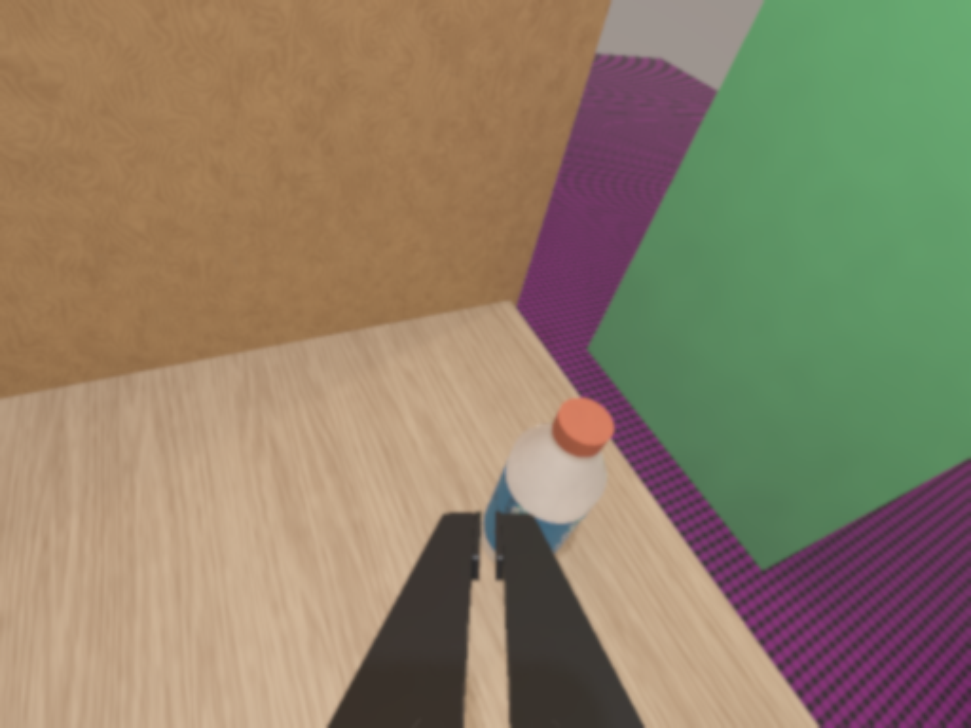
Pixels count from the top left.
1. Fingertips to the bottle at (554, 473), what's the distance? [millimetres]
172 millimetres.
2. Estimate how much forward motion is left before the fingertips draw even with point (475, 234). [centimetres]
38 centimetres.
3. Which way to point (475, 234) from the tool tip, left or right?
Left.
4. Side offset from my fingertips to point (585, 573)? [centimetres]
7 centimetres right.
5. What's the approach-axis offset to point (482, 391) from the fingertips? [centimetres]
35 centimetres.
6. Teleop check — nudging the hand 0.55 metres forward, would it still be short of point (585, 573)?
No.
